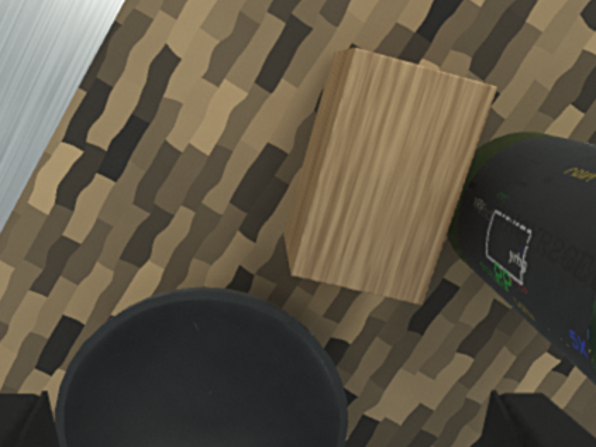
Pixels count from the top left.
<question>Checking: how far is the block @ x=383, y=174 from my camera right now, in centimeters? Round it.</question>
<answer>16 cm</answer>
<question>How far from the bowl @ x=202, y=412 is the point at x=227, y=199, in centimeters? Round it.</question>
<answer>9 cm</answer>
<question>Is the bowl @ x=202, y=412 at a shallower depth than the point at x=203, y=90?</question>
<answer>no</answer>
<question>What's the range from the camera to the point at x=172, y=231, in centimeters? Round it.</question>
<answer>20 cm</answer>
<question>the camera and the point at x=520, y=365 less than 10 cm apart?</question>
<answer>no</answer>
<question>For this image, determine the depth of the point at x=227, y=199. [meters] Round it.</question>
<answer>0.20 m</answer>
